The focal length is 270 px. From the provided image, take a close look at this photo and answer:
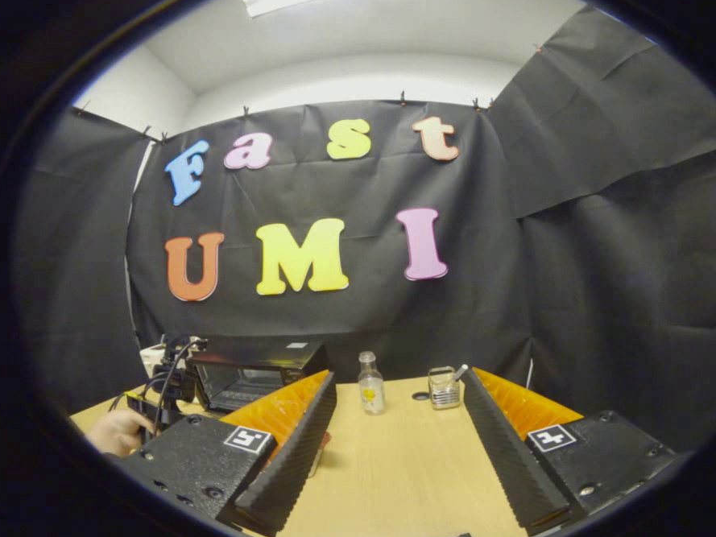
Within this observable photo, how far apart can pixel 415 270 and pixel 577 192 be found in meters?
0.615

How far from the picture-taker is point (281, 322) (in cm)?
87.5

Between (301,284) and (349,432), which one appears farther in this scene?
(301,284)

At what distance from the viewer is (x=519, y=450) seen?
0.175ft

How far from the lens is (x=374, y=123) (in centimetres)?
98.5

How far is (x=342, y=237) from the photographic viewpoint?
0.905 m

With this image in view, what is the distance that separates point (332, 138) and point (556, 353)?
1.271 metres

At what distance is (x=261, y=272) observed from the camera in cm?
90.4

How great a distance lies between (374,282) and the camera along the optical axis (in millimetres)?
872

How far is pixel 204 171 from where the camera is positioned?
891 millimetres

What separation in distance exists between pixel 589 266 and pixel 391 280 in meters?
0.637

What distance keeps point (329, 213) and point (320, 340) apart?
50.9 centimetres

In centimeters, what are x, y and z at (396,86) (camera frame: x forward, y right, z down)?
(113.0, 16.9, -119.6)

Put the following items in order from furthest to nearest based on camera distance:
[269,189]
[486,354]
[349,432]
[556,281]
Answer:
[269,189] > [486,354] > [556,281] > [349,432]

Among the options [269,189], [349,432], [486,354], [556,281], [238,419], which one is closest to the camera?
[238,419]

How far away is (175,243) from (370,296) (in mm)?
829

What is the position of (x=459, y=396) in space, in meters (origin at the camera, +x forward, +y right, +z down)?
(0.510, 0.230, 0.348)

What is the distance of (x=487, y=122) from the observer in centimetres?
92.7

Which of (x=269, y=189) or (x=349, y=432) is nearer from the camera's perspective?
(x=349, y=432)

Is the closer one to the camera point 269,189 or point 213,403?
point 213,403

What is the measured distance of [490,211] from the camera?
0.856m

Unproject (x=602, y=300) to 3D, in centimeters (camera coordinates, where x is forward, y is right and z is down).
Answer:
(44.9, 64.2, 9.6)

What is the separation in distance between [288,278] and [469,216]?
2.309ft
